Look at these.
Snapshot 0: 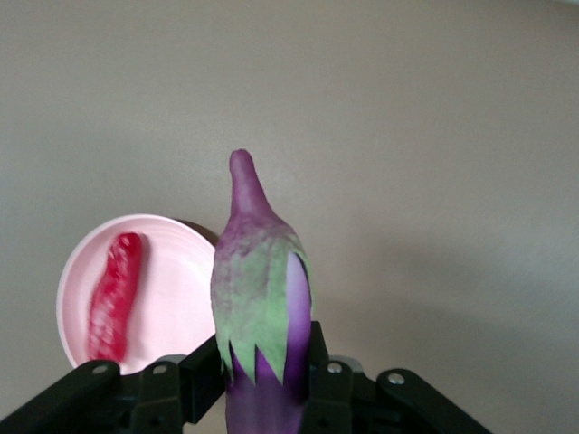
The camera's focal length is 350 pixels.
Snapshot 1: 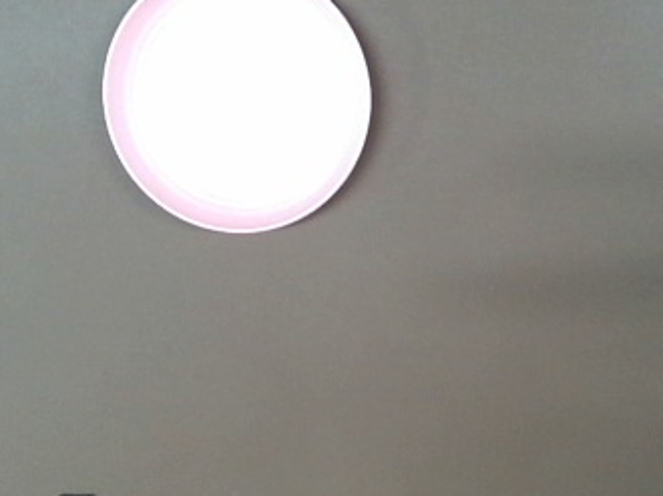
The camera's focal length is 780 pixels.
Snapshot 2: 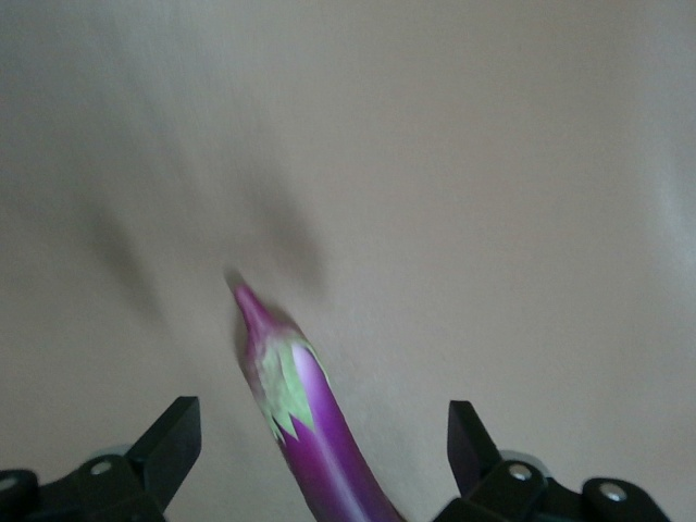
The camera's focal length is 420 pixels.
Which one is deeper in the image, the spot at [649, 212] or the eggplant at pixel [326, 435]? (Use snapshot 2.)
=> The spot at [649, 212].
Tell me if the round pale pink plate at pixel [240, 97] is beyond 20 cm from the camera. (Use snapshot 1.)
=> Yes.
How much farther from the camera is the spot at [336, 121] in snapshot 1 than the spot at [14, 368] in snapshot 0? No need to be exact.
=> 19 cm.
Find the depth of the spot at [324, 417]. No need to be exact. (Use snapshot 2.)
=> About 21 cm.
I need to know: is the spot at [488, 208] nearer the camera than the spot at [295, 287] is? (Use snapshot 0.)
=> No.
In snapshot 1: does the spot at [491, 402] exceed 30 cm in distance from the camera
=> Yes.
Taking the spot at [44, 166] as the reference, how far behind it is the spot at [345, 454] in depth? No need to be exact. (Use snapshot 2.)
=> About 3 cm.
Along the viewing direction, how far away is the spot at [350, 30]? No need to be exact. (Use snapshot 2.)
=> About 21 cm.
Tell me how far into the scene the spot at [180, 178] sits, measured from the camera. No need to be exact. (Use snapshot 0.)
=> About 36 cm.
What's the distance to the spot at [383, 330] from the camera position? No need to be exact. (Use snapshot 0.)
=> About 32 cm.
